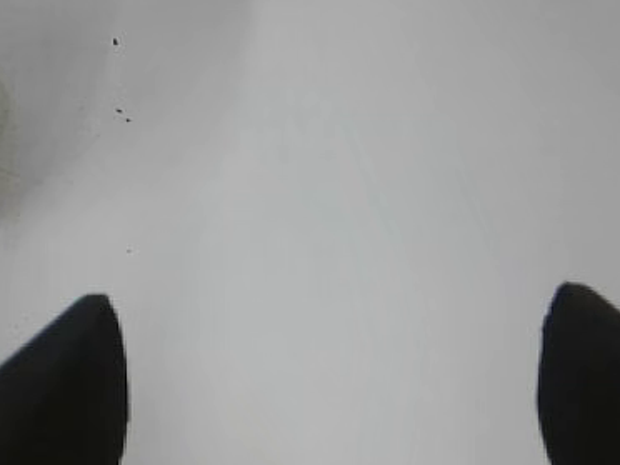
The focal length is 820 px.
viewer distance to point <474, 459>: 340 mm.
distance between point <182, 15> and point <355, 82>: 129 mm.
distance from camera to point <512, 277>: 391 mm.
